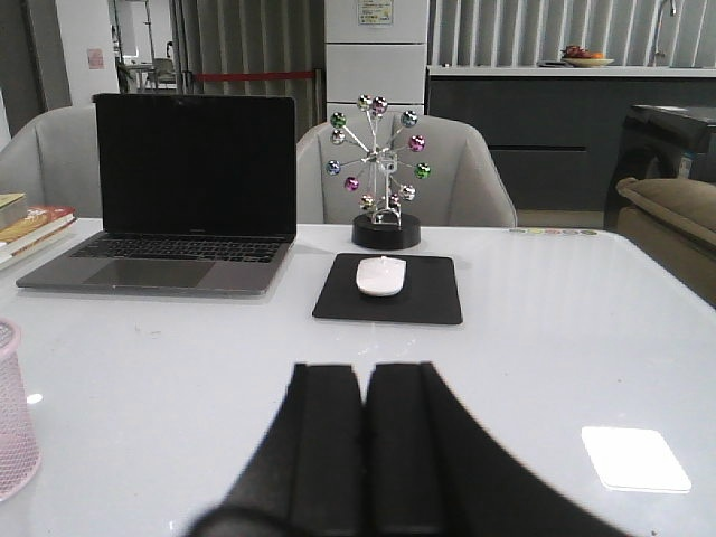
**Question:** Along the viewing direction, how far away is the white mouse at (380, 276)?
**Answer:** It's about 64.3 centimetres away.

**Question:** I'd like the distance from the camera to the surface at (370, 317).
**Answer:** The surface at (370, 317) sits about 59.4 centimetres away.

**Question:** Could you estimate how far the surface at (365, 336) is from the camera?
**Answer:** 55.8 centimetres from the camera.

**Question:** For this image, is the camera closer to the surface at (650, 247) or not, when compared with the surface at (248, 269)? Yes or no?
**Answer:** no

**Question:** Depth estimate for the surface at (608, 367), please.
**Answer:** Roughly 50.5 centimetres.

